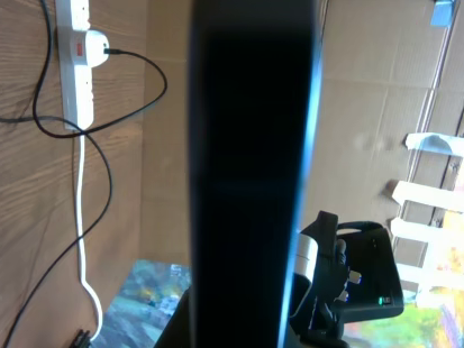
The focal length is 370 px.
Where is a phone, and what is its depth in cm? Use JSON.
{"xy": [252, 139], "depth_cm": 4.4}
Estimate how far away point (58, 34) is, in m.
0.514
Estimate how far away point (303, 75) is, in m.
0.042
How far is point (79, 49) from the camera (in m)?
0.508
